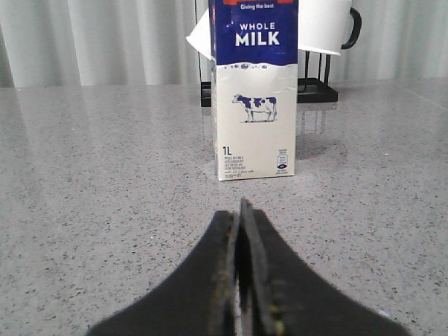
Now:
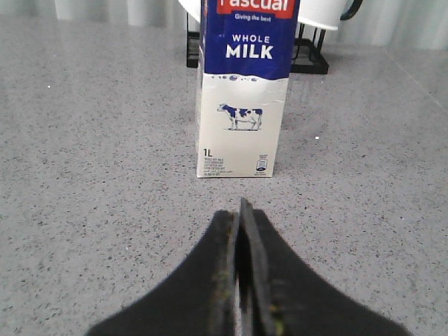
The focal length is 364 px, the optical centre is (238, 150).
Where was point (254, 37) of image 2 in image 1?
[260, 25]
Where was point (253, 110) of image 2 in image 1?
[267, 99]
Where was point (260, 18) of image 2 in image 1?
[263, 6]
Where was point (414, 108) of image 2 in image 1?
[429, 117]
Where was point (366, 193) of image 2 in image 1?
[394, 181]
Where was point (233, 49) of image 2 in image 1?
[242, 37]
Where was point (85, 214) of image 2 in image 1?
[108, 215]
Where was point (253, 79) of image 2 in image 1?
[263, 67]
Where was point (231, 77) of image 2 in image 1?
[242, 66]
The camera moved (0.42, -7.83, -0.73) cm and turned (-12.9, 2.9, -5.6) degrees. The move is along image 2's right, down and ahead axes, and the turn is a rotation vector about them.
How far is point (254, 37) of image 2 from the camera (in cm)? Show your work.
Same point in image 1: (260, 25)
Lens distortion: small
Corrected for the turn = (260, 25) rotated by (12.9, -2.9, 5.6) degrees = (261, -73)
Shift in y = -73 - 37 = -110 px
Pixels from centre = -73 - 150 = -223 px
Depth = (focal length * move down - pixels from centre * move ahead) / shift = (364 * (-7.83) - (-223) * (-0.73)) / (-110) = (-2850.12 - 162.79) / (-110) = -3012.91 / (-110) = 27.4 cm
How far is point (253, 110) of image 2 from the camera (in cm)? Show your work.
Same point in image 1: (267, 99)
Lens distortion: small
Corrected for the turn = (267, 99) rotated by (12.9, -2.9, 5.6) degrees = (259, 14)
Shift in y = 14 - 110 = -96 px
Pixels from centre = 14 - 150 = -136 px
Depth = (focal length * move down - pixels from centre * move ahead) / shift = (364 * (-7.83) - (-136) * (-0.73)) / (-96) = (-2850.12 - 99.28) / (-96) = -2949.4 / (-96) = 30.7 cm
